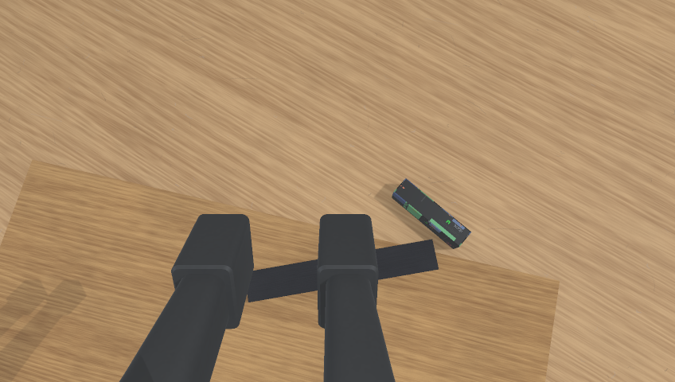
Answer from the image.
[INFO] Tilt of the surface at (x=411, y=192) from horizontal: 0°
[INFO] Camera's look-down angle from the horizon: 78°
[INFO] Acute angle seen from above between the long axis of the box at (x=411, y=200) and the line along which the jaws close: 41°
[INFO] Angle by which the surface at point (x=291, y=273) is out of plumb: 90°
